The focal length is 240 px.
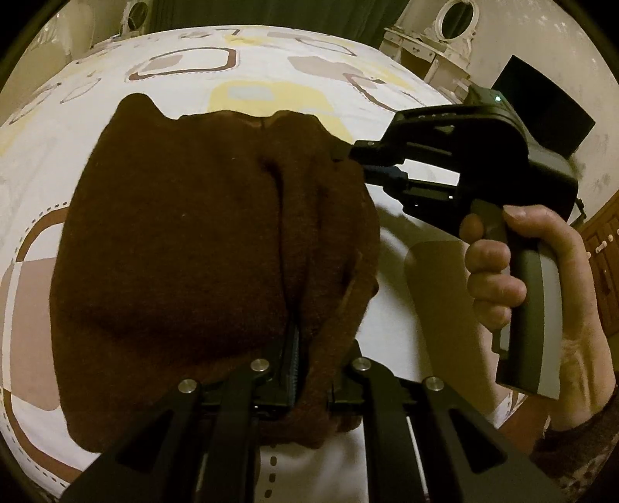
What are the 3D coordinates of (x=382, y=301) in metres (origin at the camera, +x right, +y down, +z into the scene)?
(0.053, 0.032, 0.169)

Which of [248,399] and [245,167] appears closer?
[248,399]

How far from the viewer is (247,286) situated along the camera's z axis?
10.2 centimetres

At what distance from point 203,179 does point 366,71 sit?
67.3 cm

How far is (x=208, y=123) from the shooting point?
0.489ft

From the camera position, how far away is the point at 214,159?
131 millimetres

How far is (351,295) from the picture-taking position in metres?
0.099

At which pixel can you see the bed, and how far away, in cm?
(251,62), 37.0 cm

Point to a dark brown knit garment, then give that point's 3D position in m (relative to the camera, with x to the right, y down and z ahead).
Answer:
(185, 247), at (-0.058, -0.005, 0.099)

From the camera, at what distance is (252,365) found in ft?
0.251

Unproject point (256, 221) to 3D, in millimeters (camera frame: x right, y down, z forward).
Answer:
(-28, -19, 117)

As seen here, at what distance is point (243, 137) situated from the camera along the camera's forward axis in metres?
0.145

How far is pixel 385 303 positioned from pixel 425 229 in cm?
10.4

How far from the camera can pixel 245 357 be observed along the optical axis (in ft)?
0.323

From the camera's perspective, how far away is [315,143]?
0.495ft

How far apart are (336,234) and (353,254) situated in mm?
13

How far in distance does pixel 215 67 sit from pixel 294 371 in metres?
0.527

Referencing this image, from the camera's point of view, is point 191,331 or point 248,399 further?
point 191,331

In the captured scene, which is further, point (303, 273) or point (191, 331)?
point (303, 273)
